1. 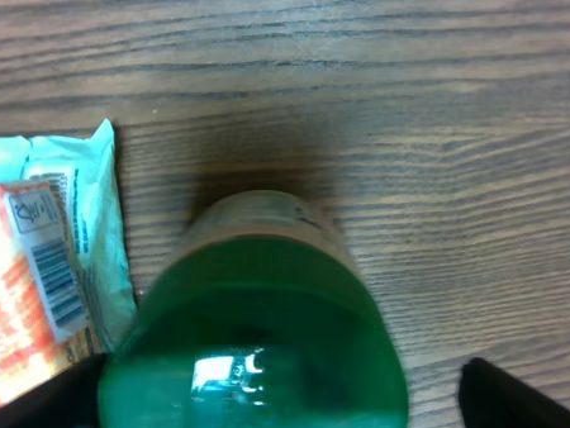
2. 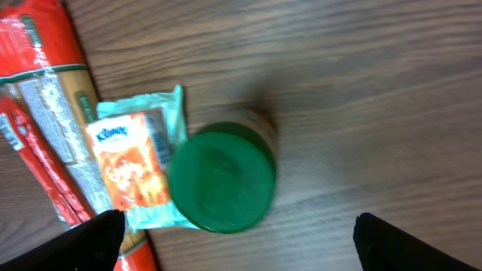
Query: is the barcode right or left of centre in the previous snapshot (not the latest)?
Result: left
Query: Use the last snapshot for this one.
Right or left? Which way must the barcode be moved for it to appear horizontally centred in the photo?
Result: right
